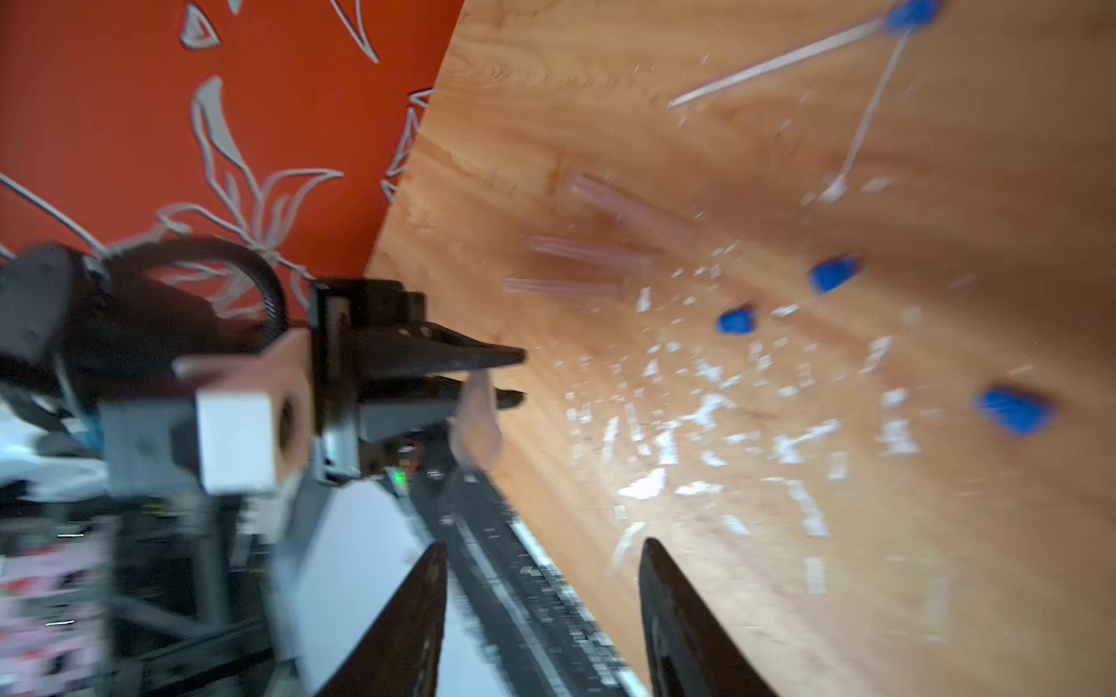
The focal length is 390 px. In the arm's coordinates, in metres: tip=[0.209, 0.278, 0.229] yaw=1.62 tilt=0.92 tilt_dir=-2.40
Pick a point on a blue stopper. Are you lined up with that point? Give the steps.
Blue stopper: at (834, 272)
Spot straight below the gripper: (759, 477)
Error right in the picture ≈ 0.055 m
Error up in the picture ≈ 0.118 m
Picture right, in the arm's axes = (cos(yaw), sin(yaw)) = (cos(1.62), sin(1.62)) = (-0.049, 0.999)
Picture up, in the arm's axes = (-sin(yaw), cos(yaw)) = (-0.999, -0.049)
Move = error right × picture right + error up × picture up = 0.055 × (-0.049, 0.999) + 0.118 × (-0.999, -0.049) = (-0.121, 0.049) m
Goal = tip + move = (0.209, 0.278) + (-0.121, 0.049) = (0.088, 0.327) m
Length of the move = √((-0.121)² + 0.049²) = 0.131 m
Lined up (within 0.02 m)? 0.131 ≥ 0.02, so no
